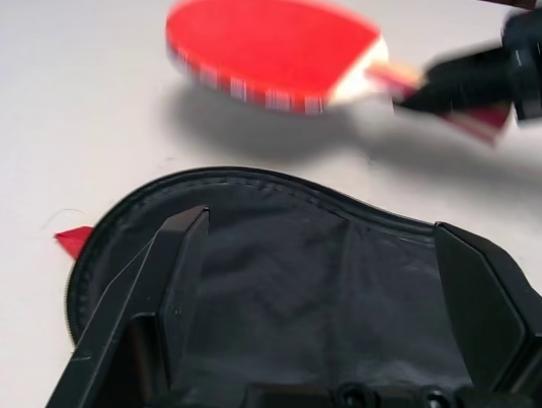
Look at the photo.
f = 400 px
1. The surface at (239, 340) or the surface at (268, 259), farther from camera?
The surface at (268, 259)
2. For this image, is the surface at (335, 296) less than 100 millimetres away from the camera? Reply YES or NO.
NO
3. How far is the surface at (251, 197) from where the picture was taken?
282 millimetres
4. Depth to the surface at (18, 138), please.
333 millimetres
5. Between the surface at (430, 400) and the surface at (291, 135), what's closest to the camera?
The surface at (430, 400)
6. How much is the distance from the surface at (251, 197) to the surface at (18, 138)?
204 millimetres
